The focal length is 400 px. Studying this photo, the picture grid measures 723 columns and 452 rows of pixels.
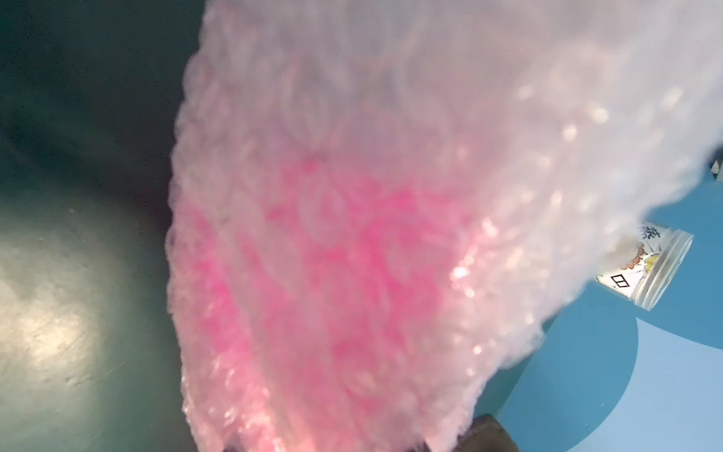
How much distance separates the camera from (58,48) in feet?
0.258

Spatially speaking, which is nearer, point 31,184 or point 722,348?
point 31,184

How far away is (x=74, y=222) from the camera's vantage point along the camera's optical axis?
0.097 metres

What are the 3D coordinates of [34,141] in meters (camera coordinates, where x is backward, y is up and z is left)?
(-0.083, 0.018, 0.075)

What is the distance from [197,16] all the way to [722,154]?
670 millimetres

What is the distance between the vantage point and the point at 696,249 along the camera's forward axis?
1.726 ft

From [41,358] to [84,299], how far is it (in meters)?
0.019

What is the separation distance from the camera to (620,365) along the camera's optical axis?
51.0cm

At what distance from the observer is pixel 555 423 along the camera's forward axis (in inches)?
20.12

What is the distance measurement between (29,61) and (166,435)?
135mm

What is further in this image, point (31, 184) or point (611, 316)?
point (611, 316)

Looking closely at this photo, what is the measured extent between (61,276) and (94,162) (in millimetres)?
31

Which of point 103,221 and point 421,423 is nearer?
point 421,423

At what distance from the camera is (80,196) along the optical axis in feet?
0.314

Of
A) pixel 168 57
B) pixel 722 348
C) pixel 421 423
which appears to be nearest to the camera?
pixel 421 423

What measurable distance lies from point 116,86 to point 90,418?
0.102 m

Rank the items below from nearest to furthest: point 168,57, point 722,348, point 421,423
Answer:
1. point 421,423
2. point 168,57
3. point 722,348

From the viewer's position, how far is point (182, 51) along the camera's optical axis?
9.7cm

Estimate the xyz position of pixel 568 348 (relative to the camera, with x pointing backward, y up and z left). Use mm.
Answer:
(-532, -138, -253)

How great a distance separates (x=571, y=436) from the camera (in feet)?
1.650

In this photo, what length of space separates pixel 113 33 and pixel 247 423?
85 mm

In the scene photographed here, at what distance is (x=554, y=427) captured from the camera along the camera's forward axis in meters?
0.511

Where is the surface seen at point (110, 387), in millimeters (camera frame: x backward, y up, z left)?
(-128, -49, 83)
